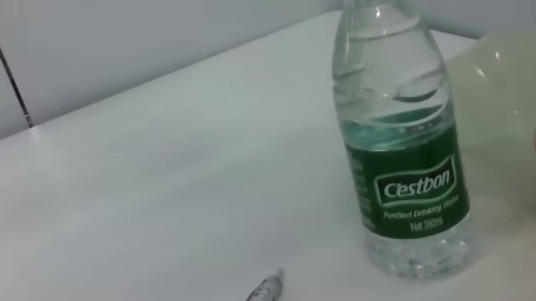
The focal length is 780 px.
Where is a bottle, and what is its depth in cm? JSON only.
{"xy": [392, 97], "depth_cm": 37.9}
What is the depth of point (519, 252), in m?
0.42
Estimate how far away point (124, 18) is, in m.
0.85
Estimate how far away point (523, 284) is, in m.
0.40
